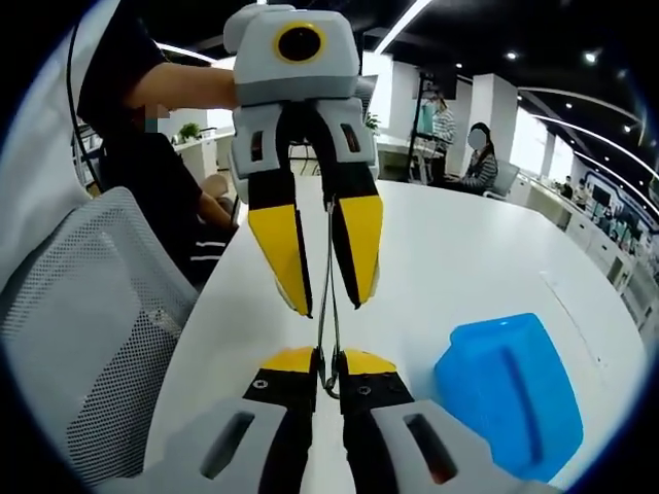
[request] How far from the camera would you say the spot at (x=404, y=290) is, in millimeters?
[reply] about 247 millimeters
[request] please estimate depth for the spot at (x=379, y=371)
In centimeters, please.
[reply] about 8.2 centimeters
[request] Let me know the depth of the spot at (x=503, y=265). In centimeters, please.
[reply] about 30.2 centimeters
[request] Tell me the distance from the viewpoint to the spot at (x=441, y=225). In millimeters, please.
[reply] about 403 millimeters
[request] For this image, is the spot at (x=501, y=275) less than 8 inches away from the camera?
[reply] no
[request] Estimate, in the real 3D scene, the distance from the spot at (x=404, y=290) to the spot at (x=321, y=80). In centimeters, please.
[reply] about 22.9 centimeters
